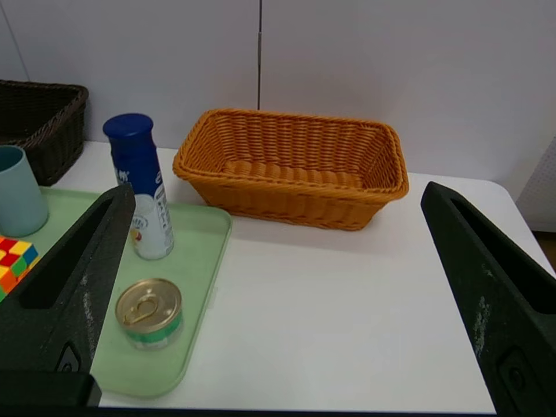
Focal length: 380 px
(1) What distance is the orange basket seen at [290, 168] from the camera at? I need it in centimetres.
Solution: I'd estimate 61.4 cm.
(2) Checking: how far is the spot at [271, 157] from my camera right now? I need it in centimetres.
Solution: 61.1 cm or so.
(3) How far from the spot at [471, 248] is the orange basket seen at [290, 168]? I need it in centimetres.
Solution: Just about 52.0 cm.
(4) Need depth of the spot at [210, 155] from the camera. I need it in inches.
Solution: About 22.4 in.
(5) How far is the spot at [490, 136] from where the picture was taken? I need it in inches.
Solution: The camera is 23.2 in from the spot at [490, 136].
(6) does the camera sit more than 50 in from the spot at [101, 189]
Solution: No
